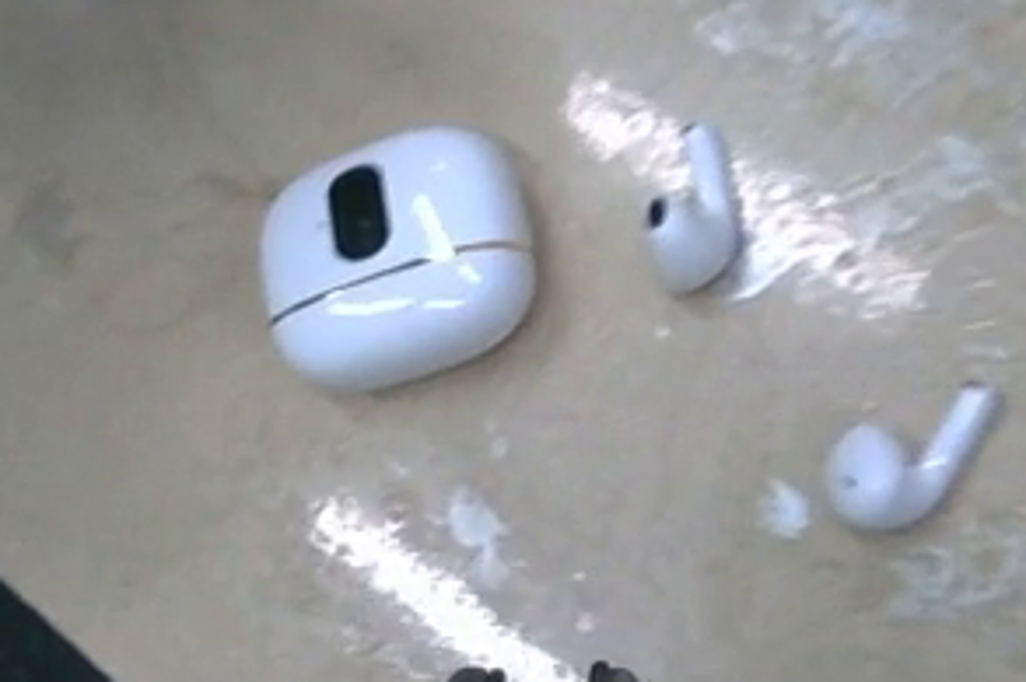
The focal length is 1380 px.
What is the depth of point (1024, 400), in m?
0.228
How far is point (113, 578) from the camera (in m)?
0.293
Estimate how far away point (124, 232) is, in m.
0.303
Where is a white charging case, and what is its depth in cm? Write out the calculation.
Location: (397, 250)
Endpoints: (267, 299), (525, 222)
Apparent span = √((525 - 267)² + (299 - 222)²) = 269 px
Real span ≈ 5.1 cm
Distance from the camera = focal length · real span / apparent span = 1380 · 5.1 / 269 = 26.2 cm
